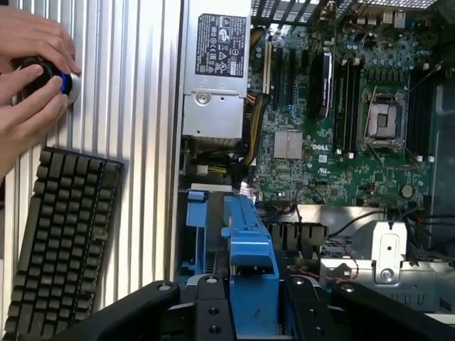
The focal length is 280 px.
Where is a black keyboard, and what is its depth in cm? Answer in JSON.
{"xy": [76, 190], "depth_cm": 42.2}
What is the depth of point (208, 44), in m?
0.292
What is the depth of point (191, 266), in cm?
34.3
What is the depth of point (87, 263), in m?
0.427
